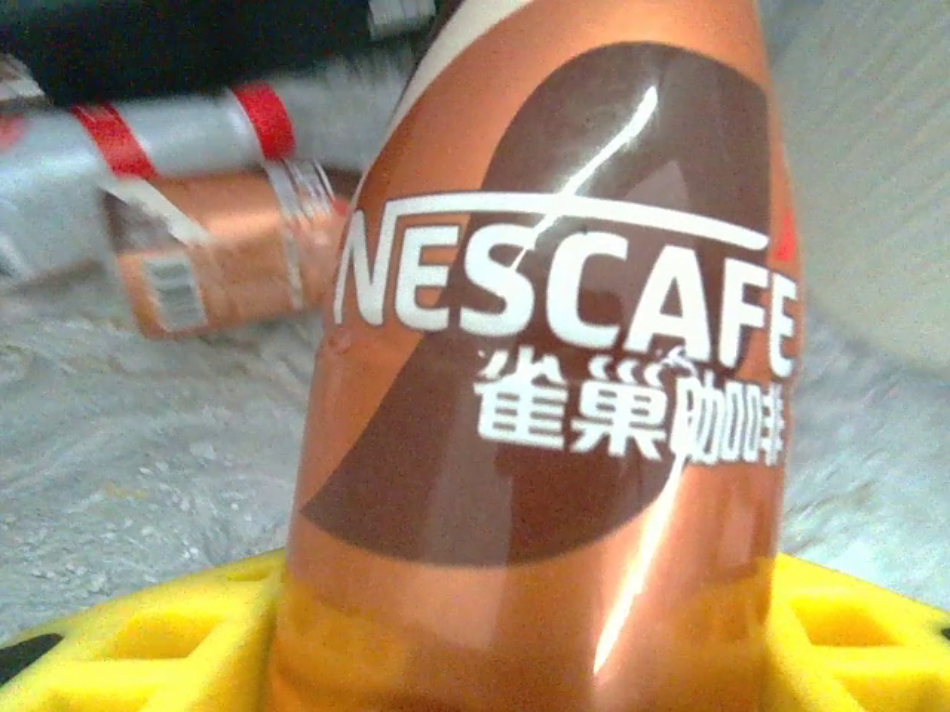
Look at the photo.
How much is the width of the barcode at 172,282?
0.5in

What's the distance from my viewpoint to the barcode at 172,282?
7.5in

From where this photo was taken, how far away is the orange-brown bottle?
2.1in

